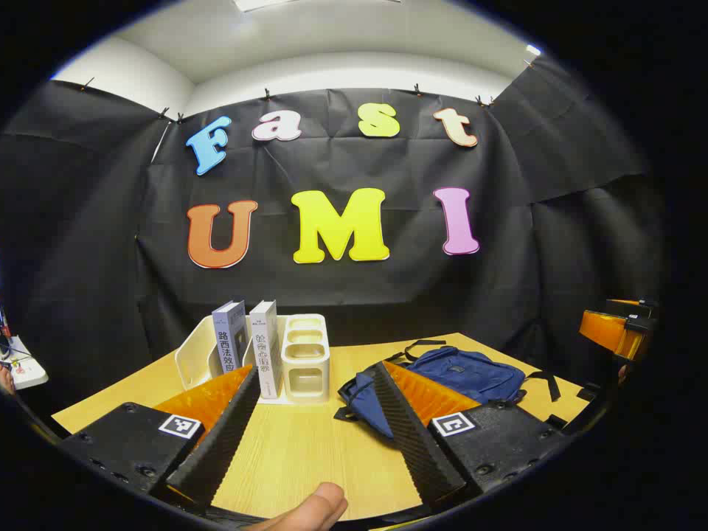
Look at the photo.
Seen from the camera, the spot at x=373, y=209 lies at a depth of 81.9 centimeters.
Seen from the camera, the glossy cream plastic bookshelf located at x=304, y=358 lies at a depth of 43.1 centimeters.
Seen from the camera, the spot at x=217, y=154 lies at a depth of 76.3 centimeters.
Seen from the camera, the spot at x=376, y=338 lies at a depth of 80.3 centimeters.
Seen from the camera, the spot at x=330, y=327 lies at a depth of 77.4 centimeters.
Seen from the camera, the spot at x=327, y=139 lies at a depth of 82.2 centimeters.
